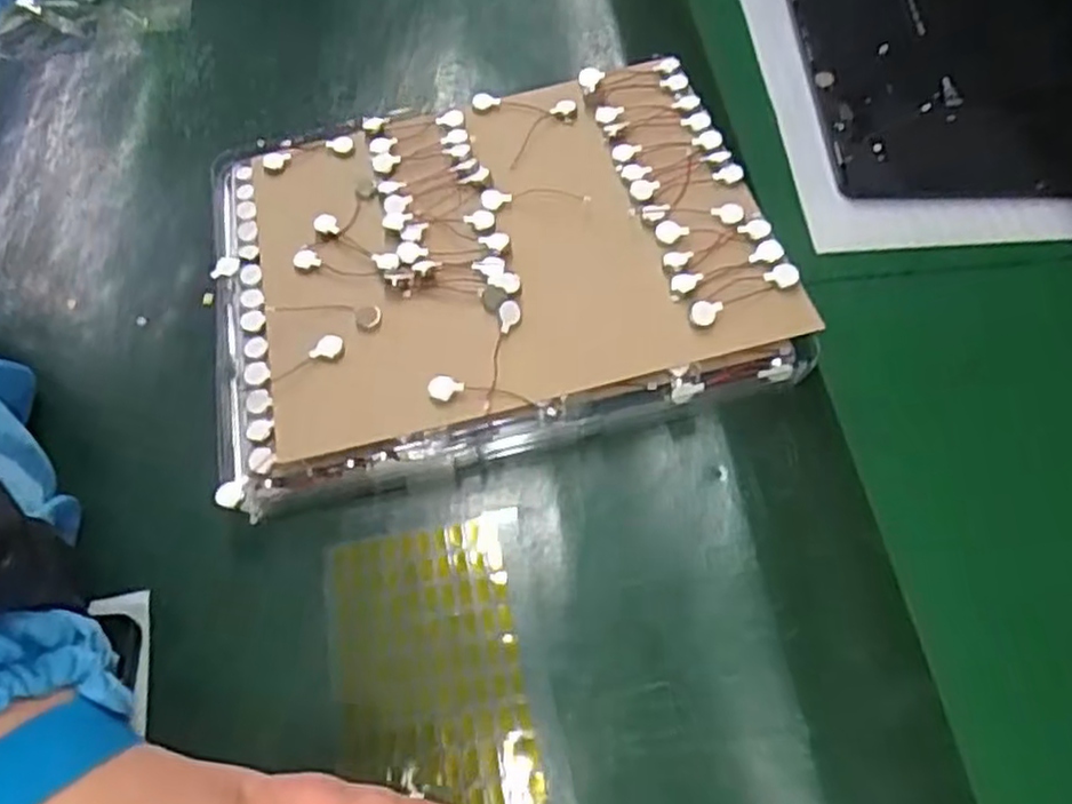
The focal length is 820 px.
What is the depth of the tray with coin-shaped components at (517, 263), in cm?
34.0
